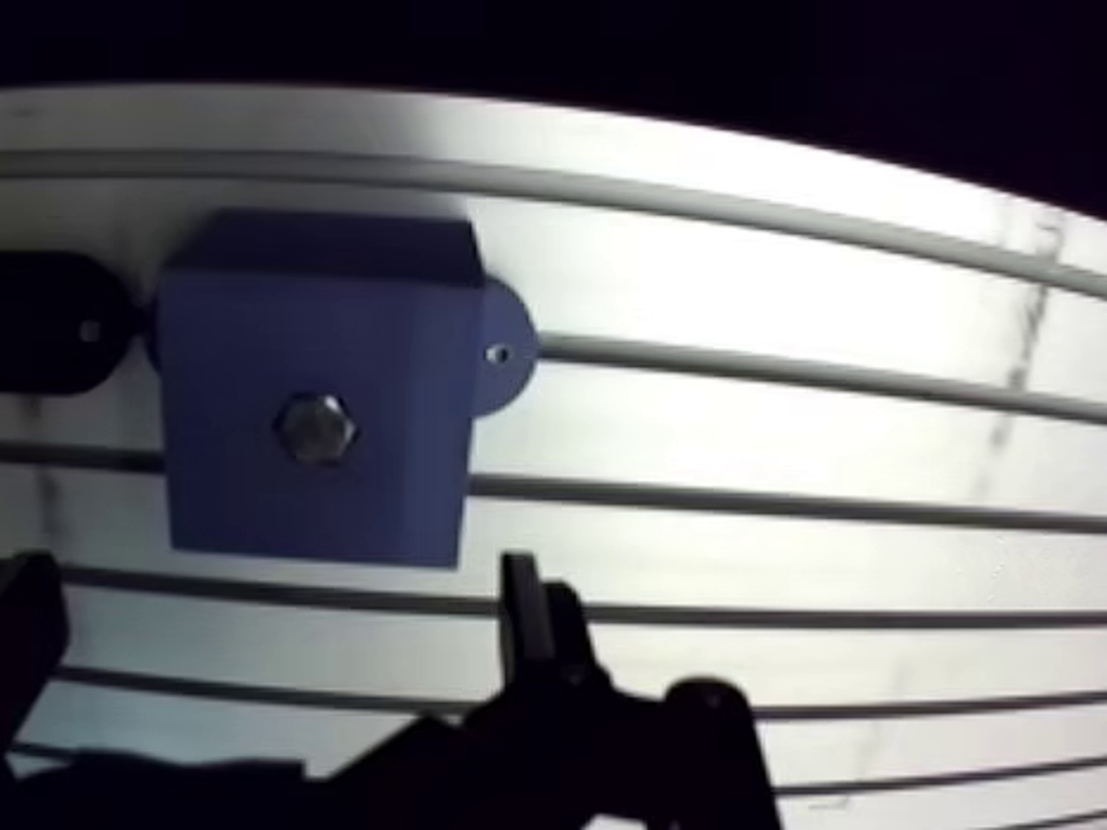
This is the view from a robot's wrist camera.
Hey, how wide's the bolt at (x=318, y=432)? Give it in centimeters.
1.9 centimetres

